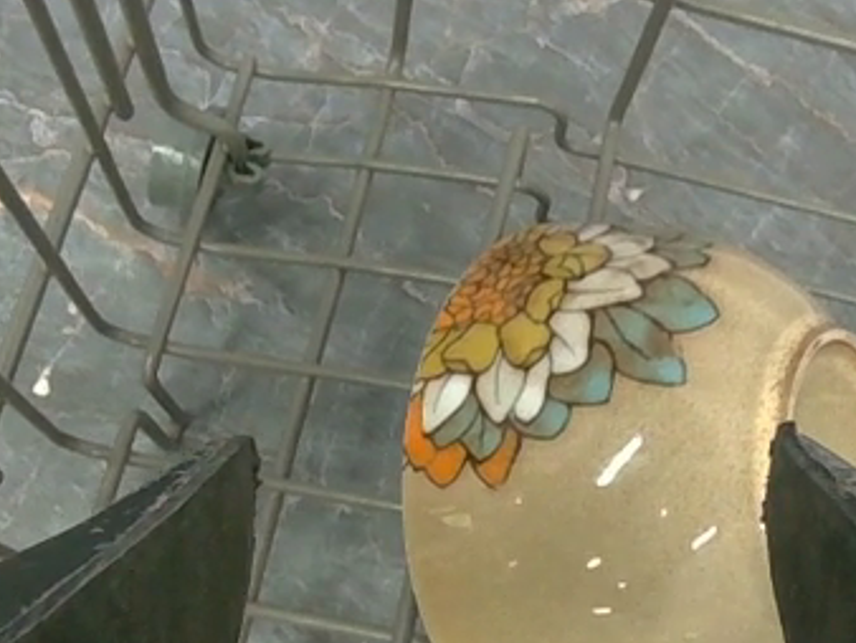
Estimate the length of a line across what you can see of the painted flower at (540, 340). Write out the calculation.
Physical size ≈ 6.5 cm
Edge pixels: (406, 416), (704, 248)
Apparent size = √((704 - 406)² + (416 - 248)²) = 342 px
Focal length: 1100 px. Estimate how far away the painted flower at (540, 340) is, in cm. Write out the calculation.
Depth = focal length · physical size / apparent size = 1100 · 6.5 / 342 = 20.9 cm
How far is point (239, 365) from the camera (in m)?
0.31
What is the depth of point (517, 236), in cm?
22.7
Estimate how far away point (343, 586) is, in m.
0.30
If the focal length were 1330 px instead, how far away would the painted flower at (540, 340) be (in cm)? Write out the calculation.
Depth = focal length · physical size / apparent size = 1330 · 6.5 / 342 = 25.3 cm
